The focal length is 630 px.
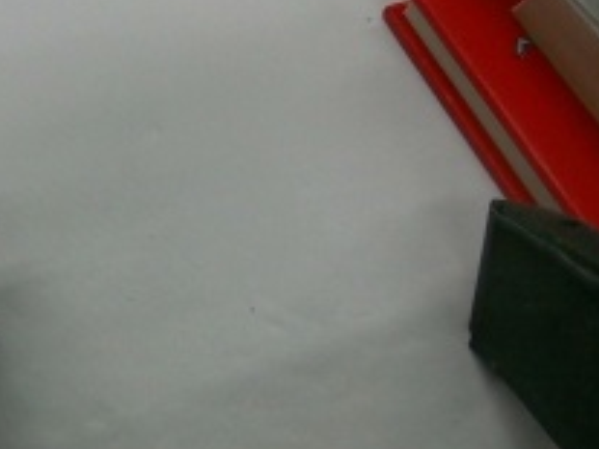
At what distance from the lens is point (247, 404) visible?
3.86 inches

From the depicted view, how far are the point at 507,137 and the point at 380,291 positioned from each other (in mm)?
35

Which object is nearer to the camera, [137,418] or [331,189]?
[137,418]

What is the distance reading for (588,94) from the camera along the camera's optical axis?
116mm

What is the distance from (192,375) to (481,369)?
0.05 metres

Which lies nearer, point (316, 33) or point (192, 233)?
point (192, 233)

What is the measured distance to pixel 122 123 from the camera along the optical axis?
0.378 feet

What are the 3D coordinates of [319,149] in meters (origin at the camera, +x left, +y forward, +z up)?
(-0.003, 0.120, 0.014)

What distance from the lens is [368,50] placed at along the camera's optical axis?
132 mm

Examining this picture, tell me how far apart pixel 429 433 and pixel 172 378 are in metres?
0.04

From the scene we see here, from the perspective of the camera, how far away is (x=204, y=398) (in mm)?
97

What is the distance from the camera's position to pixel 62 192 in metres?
0.11

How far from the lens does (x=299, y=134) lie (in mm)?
120

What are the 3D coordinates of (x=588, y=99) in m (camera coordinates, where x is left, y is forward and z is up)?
(-0.048, 0.117, 0.021)

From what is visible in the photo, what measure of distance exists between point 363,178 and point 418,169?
11 mm

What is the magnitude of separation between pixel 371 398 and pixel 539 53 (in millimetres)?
69

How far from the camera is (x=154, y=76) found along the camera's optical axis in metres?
0.12

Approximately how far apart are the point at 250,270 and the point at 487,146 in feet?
0.16

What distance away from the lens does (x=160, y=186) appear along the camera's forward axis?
0.11 m

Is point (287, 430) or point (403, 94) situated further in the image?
point (403, 94)

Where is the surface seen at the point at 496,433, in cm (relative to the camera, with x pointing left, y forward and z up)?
(-2.9, 10.3, -3.1)
